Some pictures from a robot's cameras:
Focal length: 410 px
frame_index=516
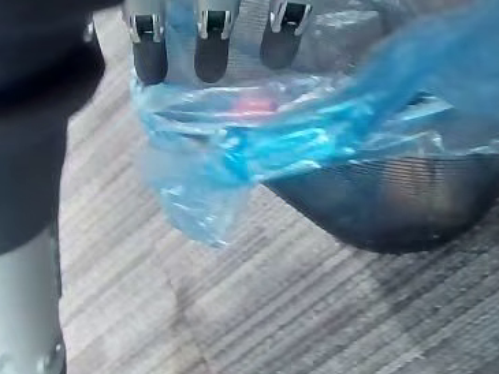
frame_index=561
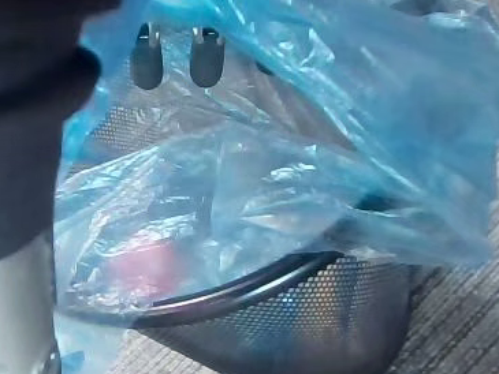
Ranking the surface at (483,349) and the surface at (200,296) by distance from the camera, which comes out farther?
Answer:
the surface at (483,349)
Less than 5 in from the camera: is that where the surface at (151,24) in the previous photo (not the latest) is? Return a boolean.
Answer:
false
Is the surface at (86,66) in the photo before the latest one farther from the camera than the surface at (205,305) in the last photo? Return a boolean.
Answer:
false
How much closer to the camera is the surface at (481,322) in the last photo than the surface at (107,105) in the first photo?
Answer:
14.0 in
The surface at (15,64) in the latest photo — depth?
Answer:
1.9 in
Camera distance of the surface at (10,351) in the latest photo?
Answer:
3.0 in
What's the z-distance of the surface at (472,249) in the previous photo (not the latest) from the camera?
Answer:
16.5 in
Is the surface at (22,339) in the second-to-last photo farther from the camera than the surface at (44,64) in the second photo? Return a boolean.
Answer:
true
